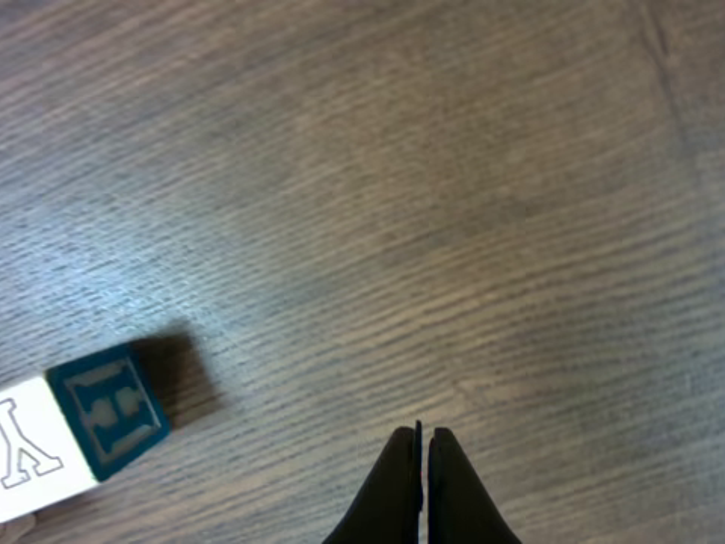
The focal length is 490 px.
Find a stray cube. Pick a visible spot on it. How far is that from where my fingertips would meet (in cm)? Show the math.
Where the fingertips would meet: at (423, 450), depth ≈ 9.5 cm
Stray cube: at (55, 431), depth ≈ 11.1 cm
Ahead = object depth − fingertip depth = 11.1 − 9.5 = 1.6 cm
Right of the fingertips ≈ -8.4 cm
Down from the fingertips ≈ 0.2 cm
Straight-line distance = √(ahead² + right² + down²) = √(1.6² + (-8.4)² + 0.2²) = 8.6 cm
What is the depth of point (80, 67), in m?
0.13
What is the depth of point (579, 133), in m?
0.12
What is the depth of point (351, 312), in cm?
13.4
